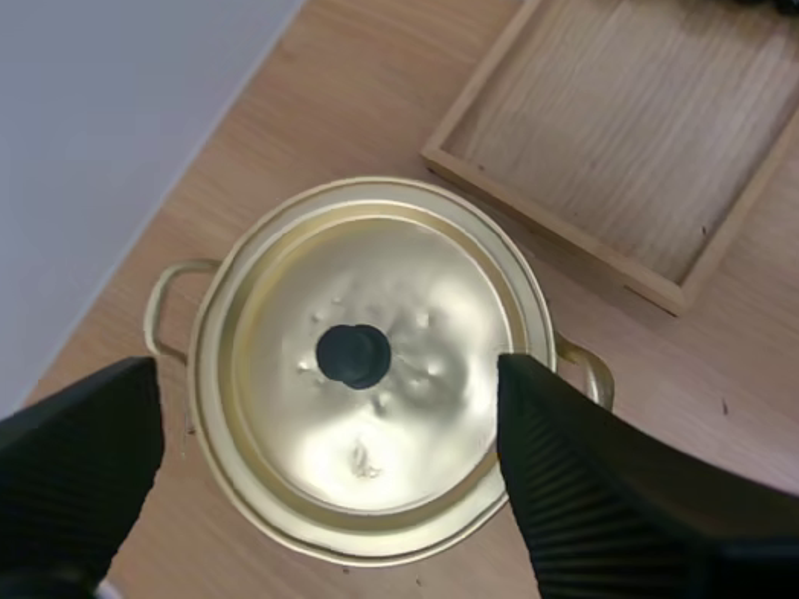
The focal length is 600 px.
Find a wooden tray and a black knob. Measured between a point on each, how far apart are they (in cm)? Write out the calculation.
Wooden tray: pixel (628, 118), depth: about 32.6 cm
Black knob: pixel (351, 351), depth: about 23.9 cm
Offset in the image plane: about 18.3 cm
Depth offset = 32.6 - 23.9 = 8.7 cm
Straight-line distance = sqrt(offset in the image plane^2 + depth offset^2) = sqrt(18.3^2 + 8.7^2) = 20.3 cm
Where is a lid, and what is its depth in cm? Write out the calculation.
Location: (357, 320)
Opposite edges: (299, 550), (432, 186)
Span in the image = sqrt((432 - 299)^2 + (550 - 186)^2) = 388 px
True span: about 16.9 cm
Distance from the camera = focal length * true span / span in the image = 600 * 16.9 / 388 = 26.1 cm
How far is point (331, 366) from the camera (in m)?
0.239
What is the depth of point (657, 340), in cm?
30.3
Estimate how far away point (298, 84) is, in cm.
39.6
